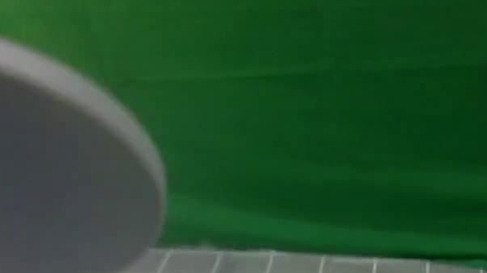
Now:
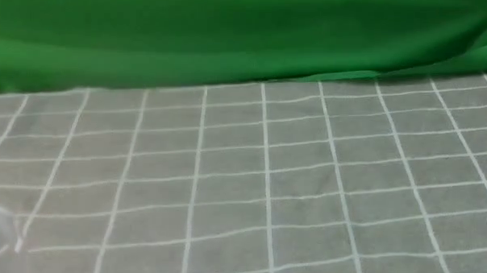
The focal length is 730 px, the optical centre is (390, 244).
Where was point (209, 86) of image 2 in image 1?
[378, 259]
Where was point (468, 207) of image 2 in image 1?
out of view
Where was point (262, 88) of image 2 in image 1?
[427, 269]
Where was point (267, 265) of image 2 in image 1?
out of view
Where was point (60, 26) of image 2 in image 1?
[256, 197]
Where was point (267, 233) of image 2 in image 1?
out of view
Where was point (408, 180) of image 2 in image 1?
out of view
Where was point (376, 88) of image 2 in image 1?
out of view
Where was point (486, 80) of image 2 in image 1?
out of view
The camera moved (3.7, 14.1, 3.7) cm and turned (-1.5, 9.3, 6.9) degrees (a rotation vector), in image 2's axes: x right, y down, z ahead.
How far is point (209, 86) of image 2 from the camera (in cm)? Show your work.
In image 1: (378, 259)
Lens distortion: small
With the camera's turn undone = (378, 259) rotated by (1.5, -9.3, -6.9) degrees = (259, 249)
Shift in y = 249 - 86 = 163 px
Pixels from centre = 249 - 244 = 5 px
Depth = (focal length * move down - pixels from centre * move ahead) / shift = (730 * 14.1 - 5 * 3.7) / 163 = (10293 - 18.5) / 163 = 10274.5 / 163 = 63.0 cm
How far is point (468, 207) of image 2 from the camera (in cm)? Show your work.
In image 1: out of view, so can't triangulate
Depth by eye ~ 46.3 cm
